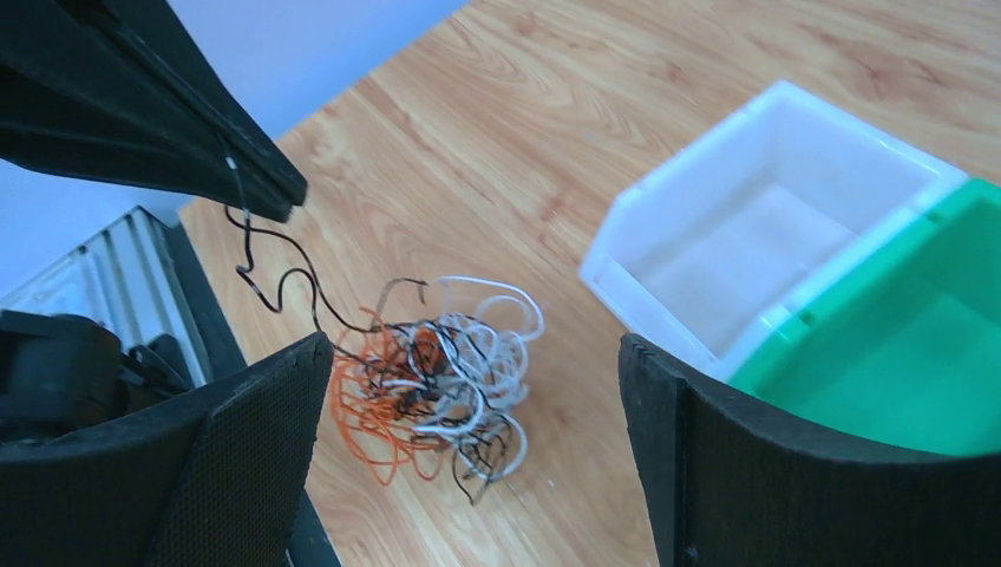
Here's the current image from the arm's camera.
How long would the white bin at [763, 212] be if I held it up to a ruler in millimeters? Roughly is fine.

185 millimeters

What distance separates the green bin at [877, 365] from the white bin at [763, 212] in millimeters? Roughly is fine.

129 millimeters

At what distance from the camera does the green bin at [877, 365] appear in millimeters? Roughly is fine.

303 millimeters

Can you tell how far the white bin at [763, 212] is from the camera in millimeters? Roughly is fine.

374 millimeters

